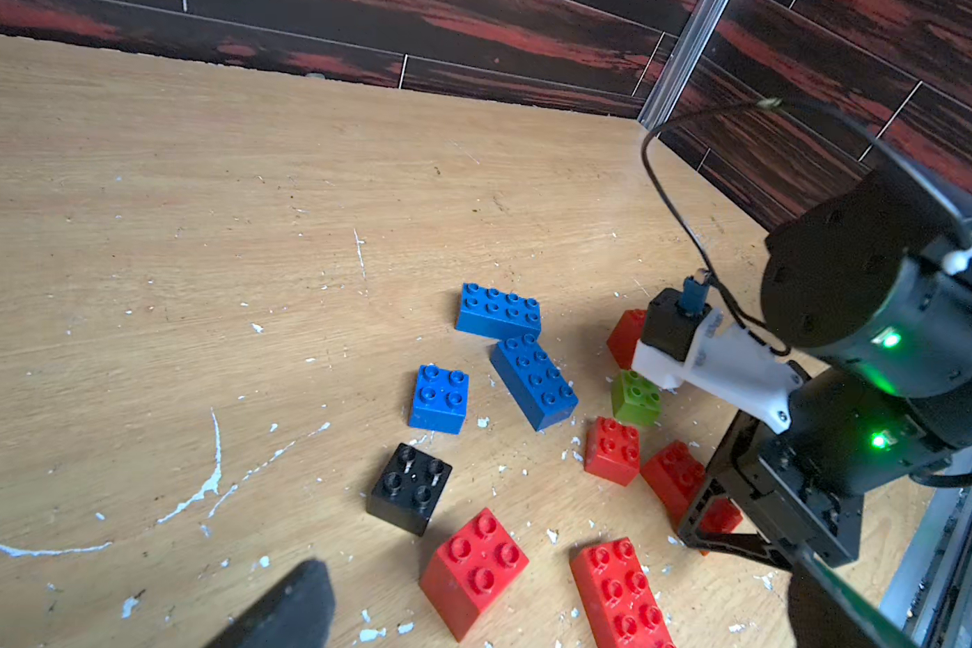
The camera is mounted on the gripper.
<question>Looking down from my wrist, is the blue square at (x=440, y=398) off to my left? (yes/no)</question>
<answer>yes</answer>
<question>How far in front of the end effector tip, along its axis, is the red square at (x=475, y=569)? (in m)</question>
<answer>approximately 0.073 m</answer>
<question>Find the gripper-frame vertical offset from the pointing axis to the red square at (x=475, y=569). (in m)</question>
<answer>0.099 m down</answer>
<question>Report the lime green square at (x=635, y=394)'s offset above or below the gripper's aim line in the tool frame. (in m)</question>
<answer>0.117 m down</answer>
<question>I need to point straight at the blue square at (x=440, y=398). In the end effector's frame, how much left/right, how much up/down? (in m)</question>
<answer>0.061 m to the left, then 0.081 m down</answer>
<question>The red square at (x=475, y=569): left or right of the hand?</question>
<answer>left</answer>
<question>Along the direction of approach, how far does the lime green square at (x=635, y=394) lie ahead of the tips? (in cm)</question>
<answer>approximately 21.7 cm</answer>
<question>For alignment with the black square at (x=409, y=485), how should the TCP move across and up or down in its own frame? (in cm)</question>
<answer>6.8 cm to the left, then 9.2 cm down</answer>
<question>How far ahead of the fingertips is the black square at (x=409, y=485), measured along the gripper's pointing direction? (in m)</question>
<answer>approximately 0.112 m</answer>
